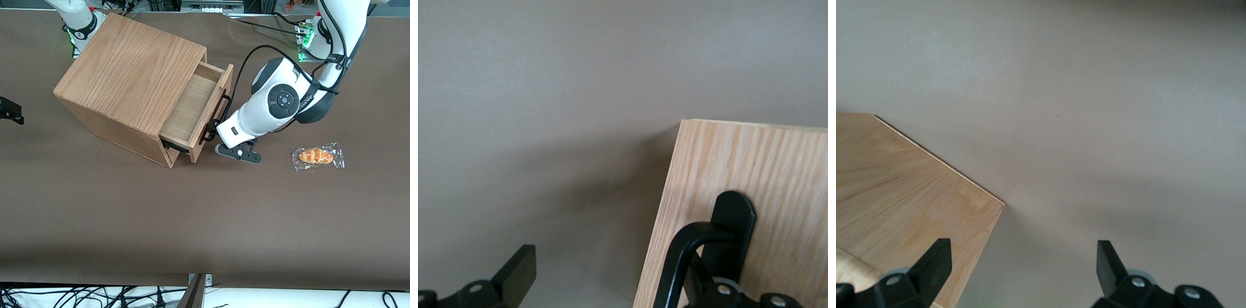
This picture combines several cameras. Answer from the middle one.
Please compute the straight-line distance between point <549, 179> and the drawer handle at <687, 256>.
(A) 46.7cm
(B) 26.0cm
(B)
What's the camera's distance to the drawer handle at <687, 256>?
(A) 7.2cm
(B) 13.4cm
(B)
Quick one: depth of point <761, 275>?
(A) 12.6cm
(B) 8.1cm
(A)
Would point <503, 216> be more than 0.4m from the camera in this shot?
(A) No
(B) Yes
(A)
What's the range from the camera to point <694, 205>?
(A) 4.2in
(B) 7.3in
(B)
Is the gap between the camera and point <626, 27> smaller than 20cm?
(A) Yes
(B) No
(B)
